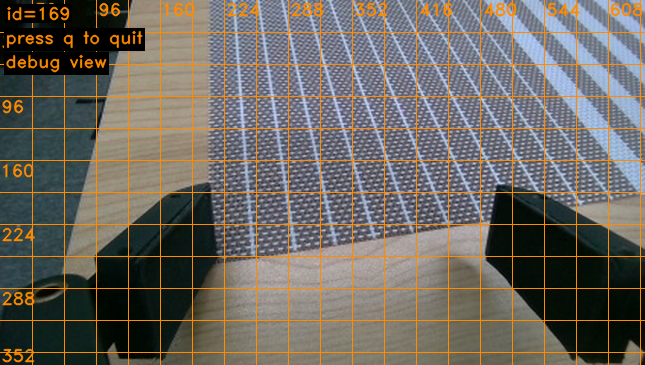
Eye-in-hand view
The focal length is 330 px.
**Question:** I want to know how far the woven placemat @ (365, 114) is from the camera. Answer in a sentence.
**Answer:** The camera sees the woven placemat @ (365, 114) at a depth of 13.6 centimeters.

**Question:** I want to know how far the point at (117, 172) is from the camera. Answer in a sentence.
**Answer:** Measured from the camera, the point at (117, 172) is 11.7 centimeters away.

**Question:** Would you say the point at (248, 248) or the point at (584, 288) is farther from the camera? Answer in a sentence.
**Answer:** Of the point at (248, 248) and the point at (584, 288), the more remote from the camera is the point at (248, 248).

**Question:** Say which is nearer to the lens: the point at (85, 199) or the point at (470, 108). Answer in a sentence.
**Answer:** Of the point at (85, 199) and the point at (470, 108), nearest the camera position is the point at (85, 199).

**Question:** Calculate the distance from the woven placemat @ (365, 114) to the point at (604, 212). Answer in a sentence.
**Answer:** The woven placemat @ (365, 114) and the point at (604, 212) are 9.3 centimeters apart.

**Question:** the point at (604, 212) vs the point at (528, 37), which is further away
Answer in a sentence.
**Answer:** Between the point at (528, 37) and the point at (604, 212), the one that lies farther from the camera is the point at (528, 37).

